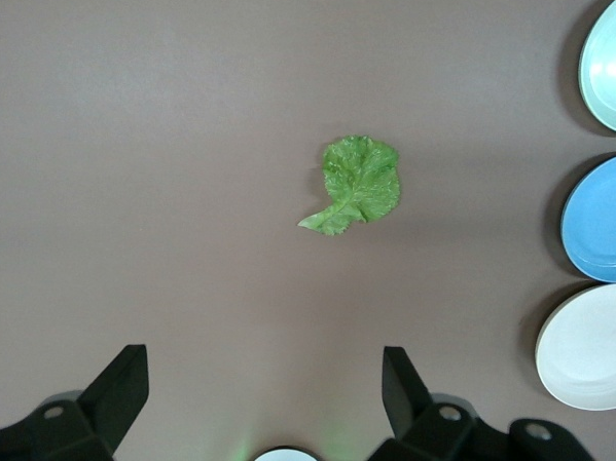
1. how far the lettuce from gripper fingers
~0.437 meters
